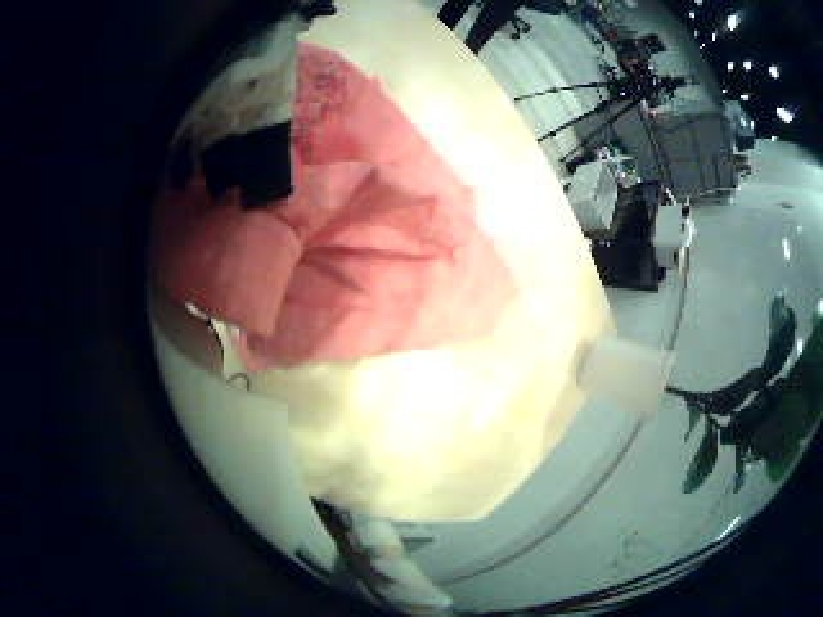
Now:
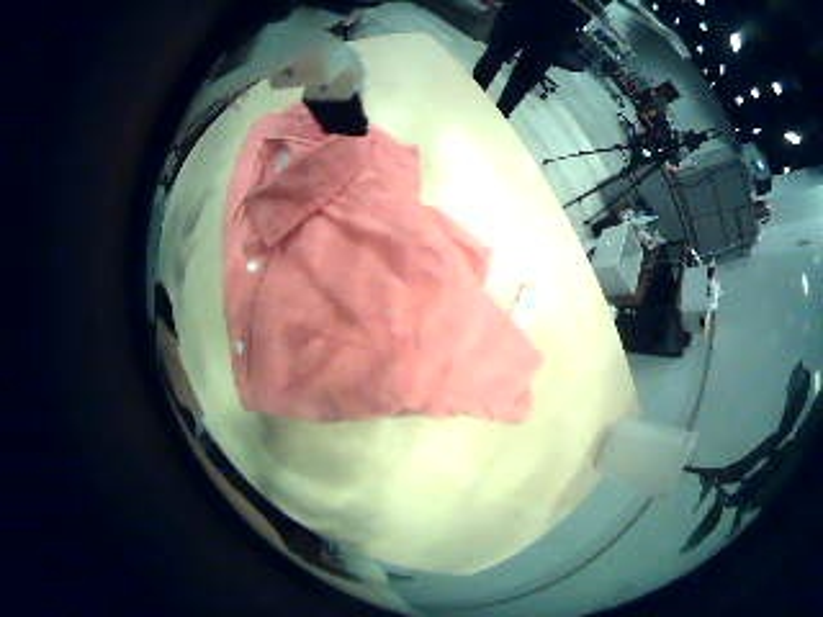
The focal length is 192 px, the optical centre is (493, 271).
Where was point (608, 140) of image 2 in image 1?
[584, 79]
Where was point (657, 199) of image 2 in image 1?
[632, 138]
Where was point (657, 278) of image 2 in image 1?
[631, 215]
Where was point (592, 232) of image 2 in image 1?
[567, 169]
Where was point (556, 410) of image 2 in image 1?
[533, 318]
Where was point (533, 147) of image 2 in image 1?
[505, 86]
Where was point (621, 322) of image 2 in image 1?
[597, 255]
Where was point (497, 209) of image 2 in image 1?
[458, 122]
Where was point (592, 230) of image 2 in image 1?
[567, 166]
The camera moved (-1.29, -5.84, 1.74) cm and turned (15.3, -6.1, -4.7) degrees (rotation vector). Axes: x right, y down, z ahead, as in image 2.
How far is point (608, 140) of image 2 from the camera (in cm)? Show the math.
Match in image 1: (584, 79)
Lens distortion: too large to triangulate
Depth ≈ 221.6 cm
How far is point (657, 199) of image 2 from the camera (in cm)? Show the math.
Match in image 1: (632, 138)
Lens distortion: too large to triangulate
Depth ≈ 135.5 cm
